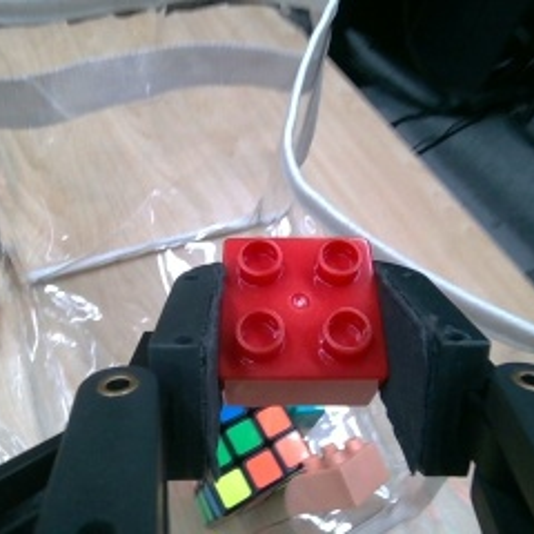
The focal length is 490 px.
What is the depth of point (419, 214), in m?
0.45
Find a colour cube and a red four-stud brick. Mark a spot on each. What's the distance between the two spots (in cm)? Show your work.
Colour cube: at (250, 461), depth ~ 24.4 cm
Red four-stud brick: at (301, 314), depth ~ 9.6 cm
Gap in the image plane ~ 8.9 cm
Depth gap = 24.4 - 9.6 = 14.8 cm
Straight-line distance = sqrt(gap in the image plane**2 + depth gap**2) = sqrt(8.9**2 + 14.8**2) = 17.3 cm
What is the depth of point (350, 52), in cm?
160.2
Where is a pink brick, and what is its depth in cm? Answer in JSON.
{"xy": [337, 472], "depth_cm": 22.8}
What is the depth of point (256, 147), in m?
0.46
